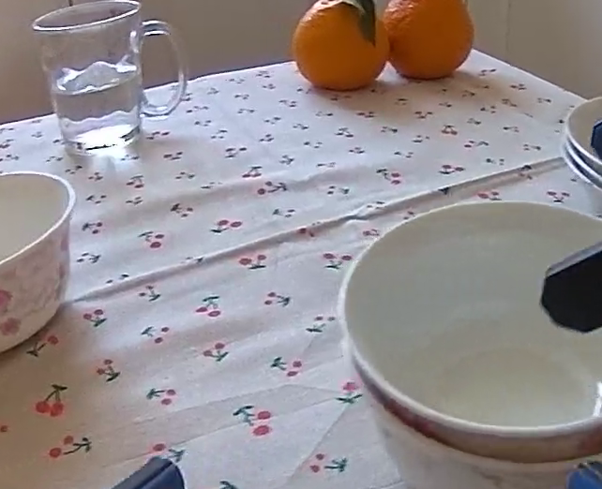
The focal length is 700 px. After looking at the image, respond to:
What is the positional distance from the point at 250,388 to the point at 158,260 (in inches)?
4.44

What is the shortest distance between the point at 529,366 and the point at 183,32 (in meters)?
1.140

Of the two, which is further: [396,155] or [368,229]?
[396,155]

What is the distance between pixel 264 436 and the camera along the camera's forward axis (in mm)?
256

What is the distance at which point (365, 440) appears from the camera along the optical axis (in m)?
0.251

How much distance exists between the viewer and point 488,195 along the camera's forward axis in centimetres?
41.0

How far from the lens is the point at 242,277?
34.7 centimetres

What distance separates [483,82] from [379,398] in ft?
1.523

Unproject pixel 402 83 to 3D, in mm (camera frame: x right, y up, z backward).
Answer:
(86, 140, -592)

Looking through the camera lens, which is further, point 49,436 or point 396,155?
point 396,155

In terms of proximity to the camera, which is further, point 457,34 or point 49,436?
point 457,34

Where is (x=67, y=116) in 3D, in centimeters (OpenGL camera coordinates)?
(-16.8, 9.3, -48.0)

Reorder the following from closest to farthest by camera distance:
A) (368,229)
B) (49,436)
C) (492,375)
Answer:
(492,375) < (49,436) < (368,229)

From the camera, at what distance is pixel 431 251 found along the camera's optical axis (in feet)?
0.792

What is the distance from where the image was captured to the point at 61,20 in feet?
1.591

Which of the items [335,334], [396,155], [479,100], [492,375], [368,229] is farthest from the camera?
[479,100]

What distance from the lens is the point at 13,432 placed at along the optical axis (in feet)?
0.861

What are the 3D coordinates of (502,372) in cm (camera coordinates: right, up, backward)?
(7.1, -4.5, -23.8)

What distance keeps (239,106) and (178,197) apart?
0.155 metres

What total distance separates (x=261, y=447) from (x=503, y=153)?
29.5cm

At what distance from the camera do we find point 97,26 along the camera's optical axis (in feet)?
1.451

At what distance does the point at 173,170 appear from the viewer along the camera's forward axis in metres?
0.459

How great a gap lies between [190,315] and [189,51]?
1.036 m
